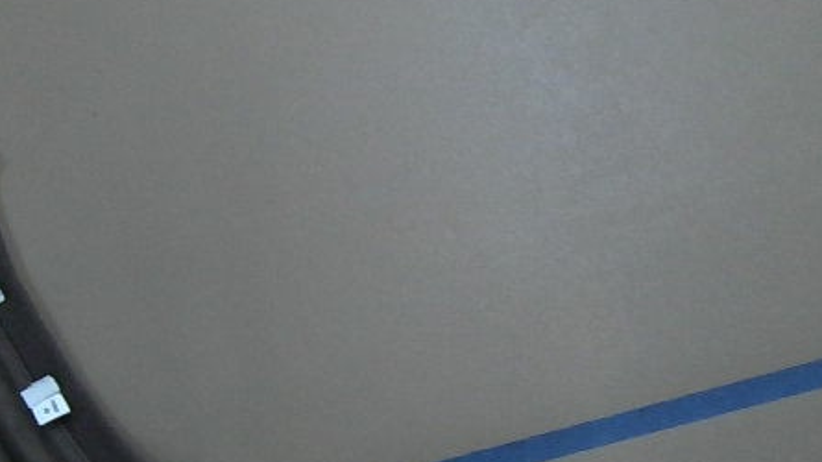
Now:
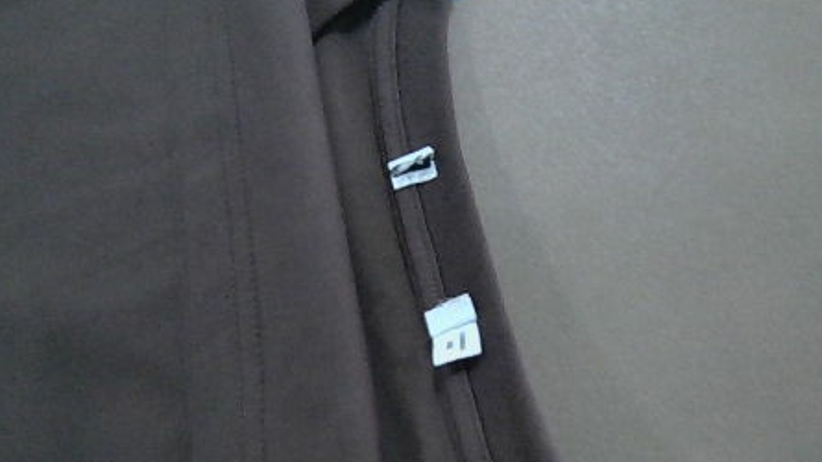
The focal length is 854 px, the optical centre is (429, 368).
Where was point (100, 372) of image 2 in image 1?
out of view
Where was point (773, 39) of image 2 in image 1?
out of view
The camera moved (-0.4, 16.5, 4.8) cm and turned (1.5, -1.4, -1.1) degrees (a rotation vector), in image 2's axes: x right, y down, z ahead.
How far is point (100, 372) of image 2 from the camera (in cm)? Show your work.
Same point in image 1: out of view, so can't triangulate
Depth by eye ≈ 23.3 cm
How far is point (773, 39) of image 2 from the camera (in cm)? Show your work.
Same point in image 1: out of view, so can't triangulate
Depth by eye ≈ 24.1 cm
